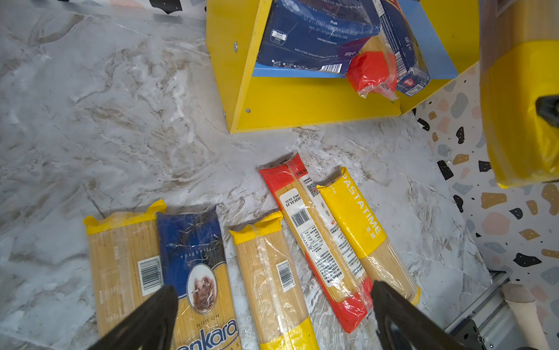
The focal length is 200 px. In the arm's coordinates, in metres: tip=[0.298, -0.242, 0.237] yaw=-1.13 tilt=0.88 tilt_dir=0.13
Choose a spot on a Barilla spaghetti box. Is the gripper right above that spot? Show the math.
Barilla spaghetti box: pixel (317, 33)
Going straight down, the gripper lands at: (223, 277)
Error right in the picture ≈ 0.058 m
Error up in the picture ≈ 0.231 m
Picture right, in the arm's axes = (cos(yaw), sin(yaw)) = (cos(-1.13), sin(-1.13)) = (0.427, -0.904)
Picture up, in the arm's axes = (-sin(yaw), cos(yaw)) = (0.904, 0.427)
Move = error right × picture right + error up × picture up = 0.058 × (0.427, -0.904) + 0.231 × (0.904, 0.427) = (0.234, 0.046) m
Goal = tip + move = (0.298, -0.242) + (0.234, 0.046) = (0.532, -0.196) m
Length of the move = √(0.234² + 0.046²) = 0.238 m
Lined up (within 0.02 m)? 0.238 ≥ 0.02, so no
